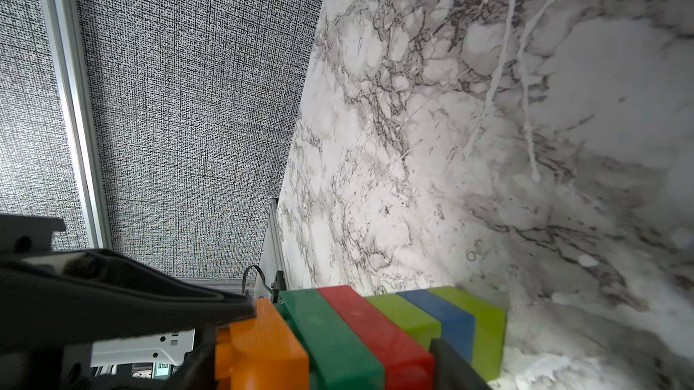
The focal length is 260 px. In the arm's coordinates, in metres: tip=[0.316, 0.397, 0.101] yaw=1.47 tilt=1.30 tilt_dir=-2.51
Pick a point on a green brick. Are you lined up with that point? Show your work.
Green brick: pixel (402, 312)
Spot straight below the gripper: (492, 348)
Error right in the image ≈ 0.000 m
Error up in the image ≈ 0.016 m
Image right, in the arm's axes = (cos(yaw), sin(yaw)) = (cos(1.47), sin(1.47)) = (0.101, 0.995)
Image up, in the arm's axes = (-sin(yaw), cos(yaw)) = (-0.995, 0.101)
Move = error right × image right + error up × image up = 0.000 × (0.101, 0.995) + 0.016 × (-0.995, 0.101) = (-0.016, 0.002) m
Goal = tip + move = (0.316, 0.397) + (-0.016, 0.002) = (0.300, 0.399) m
Distance to move = √((-0.016)² + 0.002²) = 0.016 m
Lined up (within 0.02 m)? 0.016 < 0.02, so yes
